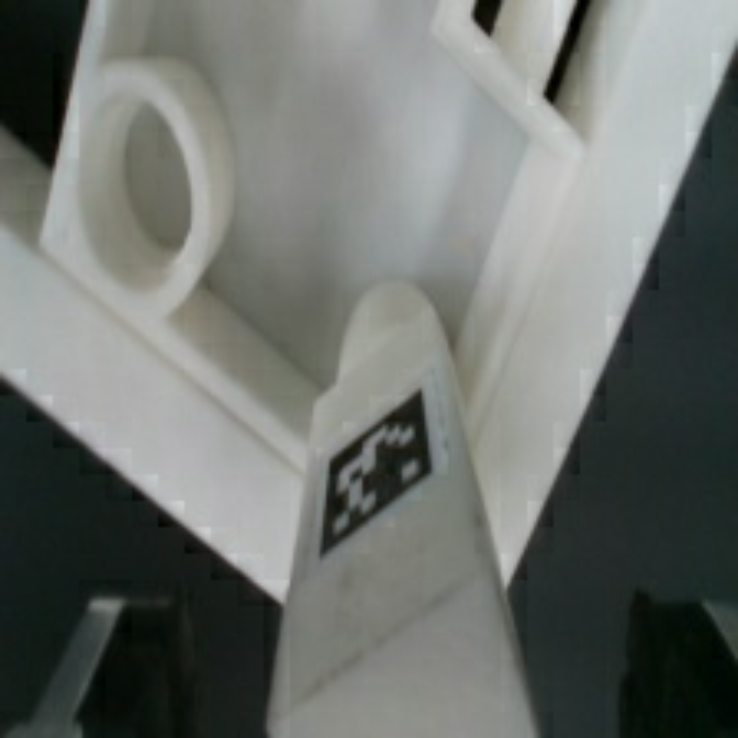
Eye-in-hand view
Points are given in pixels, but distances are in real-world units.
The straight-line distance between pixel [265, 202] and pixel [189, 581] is 0.074 m.
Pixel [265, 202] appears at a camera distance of 0.144 m.
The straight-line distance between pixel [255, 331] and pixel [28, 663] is 0.102 m.
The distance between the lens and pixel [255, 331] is 0.151 m.
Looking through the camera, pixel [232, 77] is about 0.138 m away.
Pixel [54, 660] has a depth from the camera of 0.171 m.
